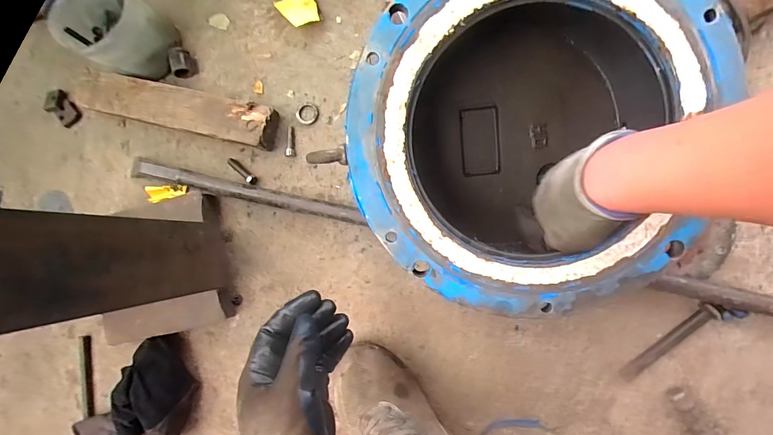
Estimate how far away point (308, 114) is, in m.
0.596
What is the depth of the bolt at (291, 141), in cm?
60.0
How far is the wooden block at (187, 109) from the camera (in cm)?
60.3
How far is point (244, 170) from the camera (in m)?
0.603
